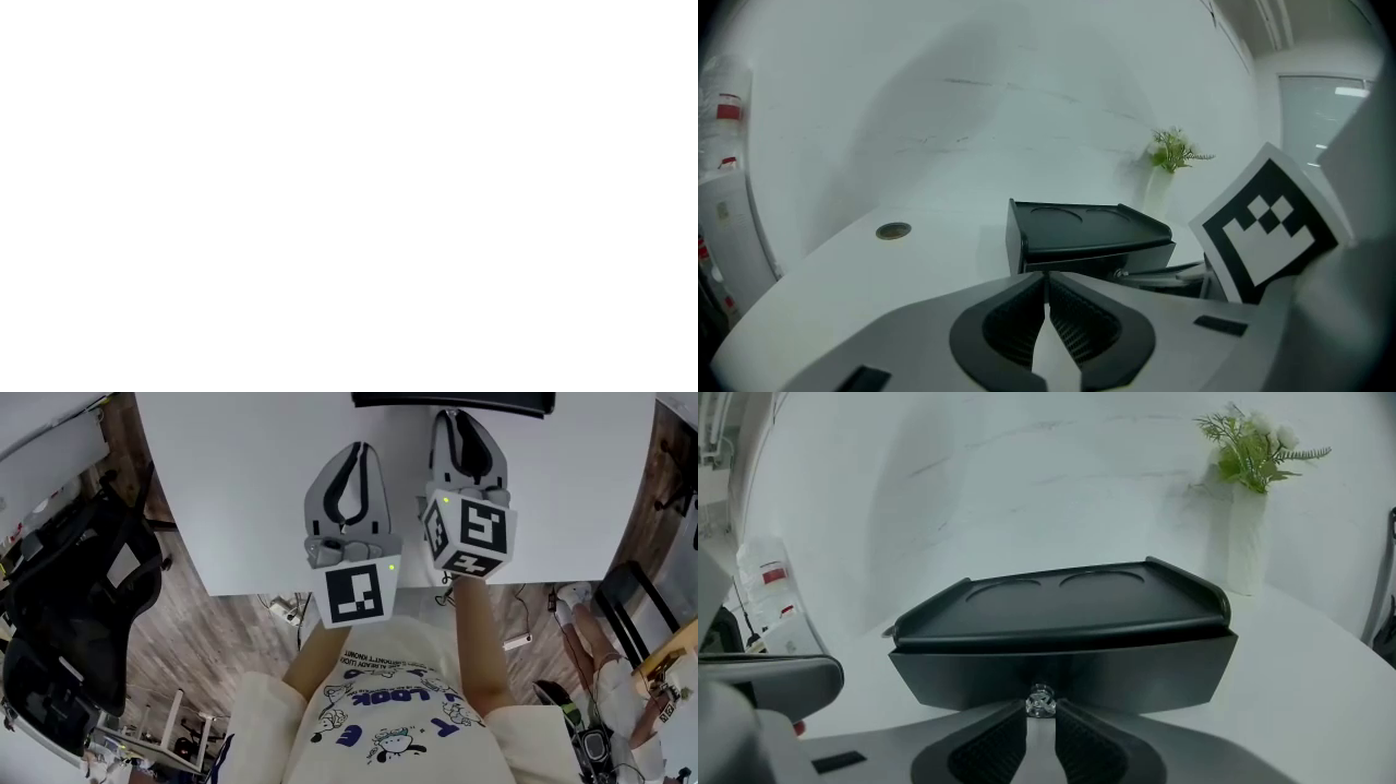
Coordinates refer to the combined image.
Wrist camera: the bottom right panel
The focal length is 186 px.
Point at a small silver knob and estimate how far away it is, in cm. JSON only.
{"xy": [1040, 700], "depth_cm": 9.4}
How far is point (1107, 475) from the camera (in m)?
0.255
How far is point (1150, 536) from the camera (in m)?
0.282
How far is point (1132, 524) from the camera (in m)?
0.281
